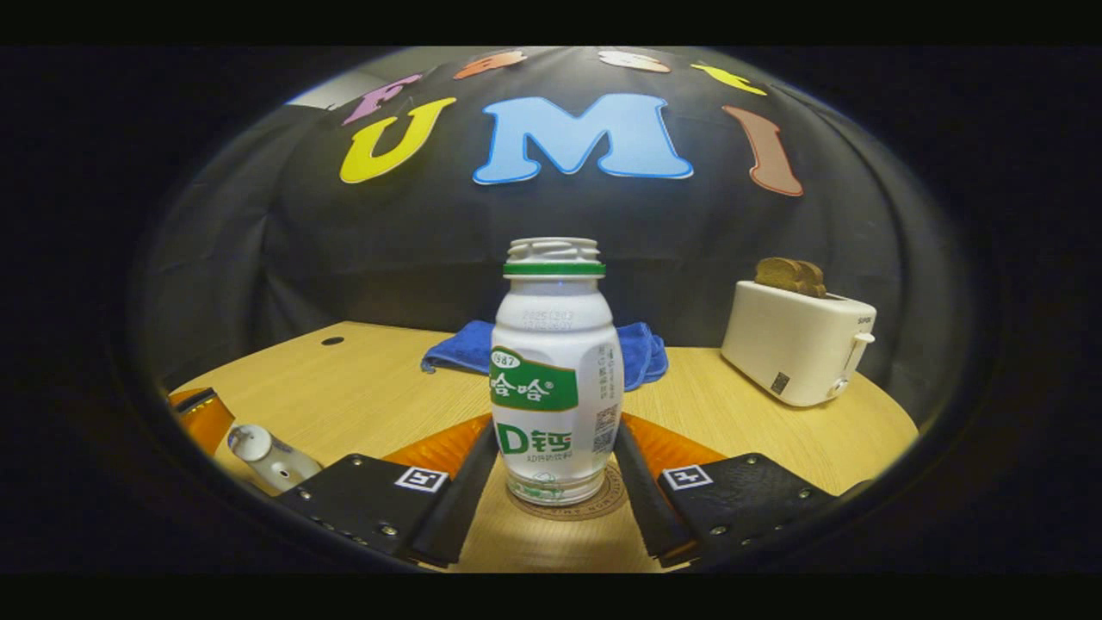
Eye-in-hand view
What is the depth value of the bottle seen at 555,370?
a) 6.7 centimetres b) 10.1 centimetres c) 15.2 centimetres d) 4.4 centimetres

b) 10.1 centimetres

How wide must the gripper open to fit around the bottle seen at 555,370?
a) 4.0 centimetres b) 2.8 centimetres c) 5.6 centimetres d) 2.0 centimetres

c) 5.6 centimetres

